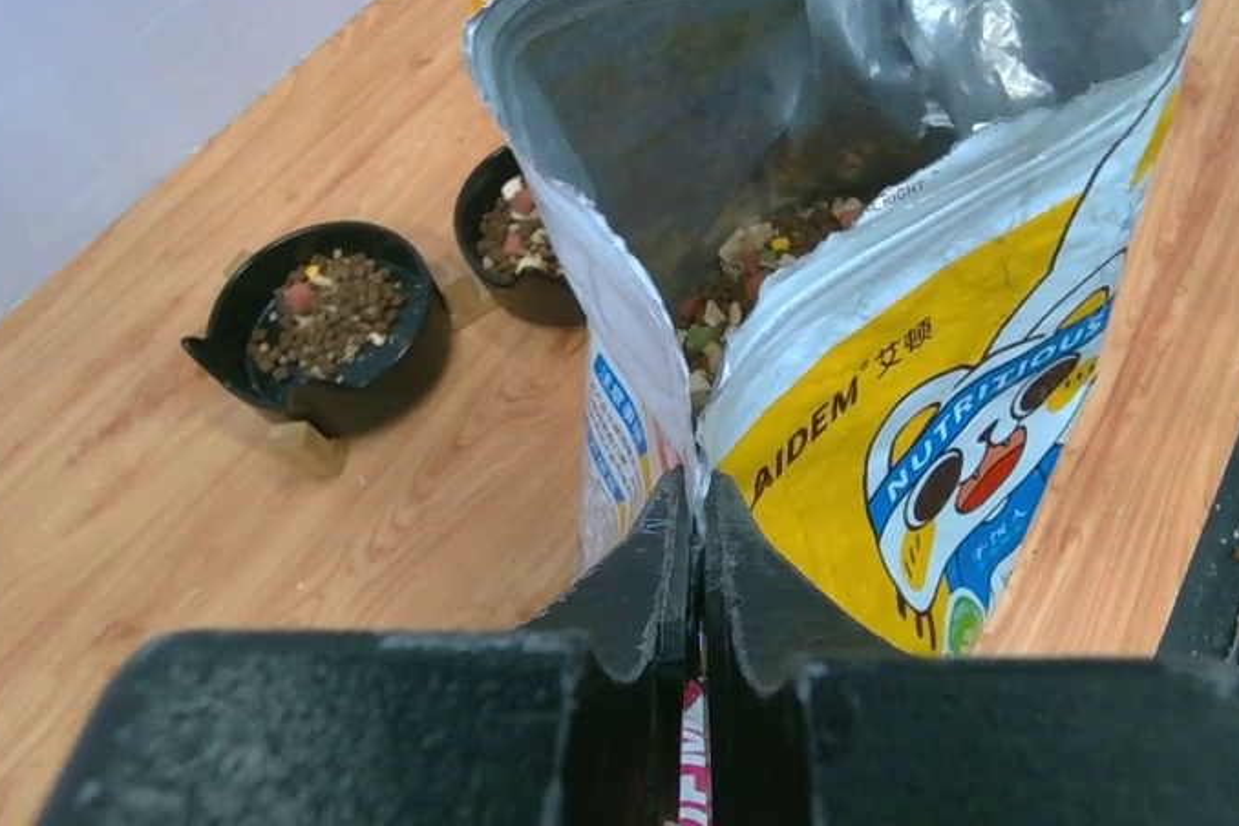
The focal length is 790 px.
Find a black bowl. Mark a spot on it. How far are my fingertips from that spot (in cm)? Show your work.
Where the fingertips would meet: at (697, 488), depth ≈ 14.9 cm
Black bowl: at (349, 406), depth ≈ 42.6 cm
Ahead = object depth − fingertip depth = 42.6 − 14.9 = 27.7 cm
Right of the fingertips ≈ -19.1 cm
Down from the fingertips ≈ -1.1 cm
Straight-line distance = √(ahead² + right² + down²) = √(27.7² + (-19.1)² + (-1.1)²) = 33.7 cm
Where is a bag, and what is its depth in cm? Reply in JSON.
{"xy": [720, 84], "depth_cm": 22.7}
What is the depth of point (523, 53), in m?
0.176
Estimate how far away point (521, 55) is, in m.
0.176
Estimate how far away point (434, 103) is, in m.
0.592
